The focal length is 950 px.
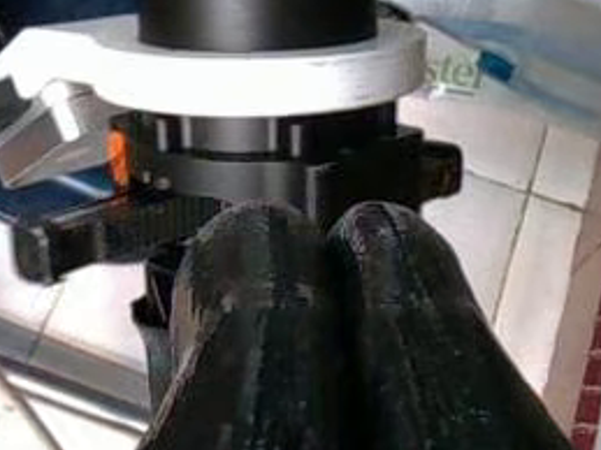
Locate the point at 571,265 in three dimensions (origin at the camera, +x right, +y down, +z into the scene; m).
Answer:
(0.161, 0.024, 0.572)

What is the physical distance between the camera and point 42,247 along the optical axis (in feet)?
0.58

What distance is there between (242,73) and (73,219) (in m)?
0.04

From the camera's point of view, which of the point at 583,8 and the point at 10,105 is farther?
the point at 583,8

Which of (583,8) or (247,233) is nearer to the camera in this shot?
(247,233)

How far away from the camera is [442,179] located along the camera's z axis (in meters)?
0.21

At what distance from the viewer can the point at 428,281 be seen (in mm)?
79

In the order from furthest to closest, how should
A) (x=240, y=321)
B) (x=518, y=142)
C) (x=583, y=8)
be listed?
(x=518, y=142), (x=583, y=8), (x=240, y=321)

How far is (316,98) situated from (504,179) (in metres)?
0.44

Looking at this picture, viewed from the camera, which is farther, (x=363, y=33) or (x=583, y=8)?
(x=583, y=8)

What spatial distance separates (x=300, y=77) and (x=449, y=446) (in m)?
0.12

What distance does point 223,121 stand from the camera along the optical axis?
0.18 m

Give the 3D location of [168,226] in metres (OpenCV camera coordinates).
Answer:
(-0.027, 0.000, 0.189)

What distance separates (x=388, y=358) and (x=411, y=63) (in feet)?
0.42

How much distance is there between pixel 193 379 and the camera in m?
0.07

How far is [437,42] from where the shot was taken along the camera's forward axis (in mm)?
510

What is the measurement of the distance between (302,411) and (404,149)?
0.14m

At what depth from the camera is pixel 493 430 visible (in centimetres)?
6.5

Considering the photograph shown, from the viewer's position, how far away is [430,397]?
2.62 inches

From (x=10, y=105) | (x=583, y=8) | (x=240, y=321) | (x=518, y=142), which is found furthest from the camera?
(x=518, y=142)

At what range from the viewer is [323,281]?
0.266 feet

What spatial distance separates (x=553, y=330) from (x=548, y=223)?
0.07 meters

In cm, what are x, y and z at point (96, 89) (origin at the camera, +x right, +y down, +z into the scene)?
(-4.2, -2.8, 19.0)
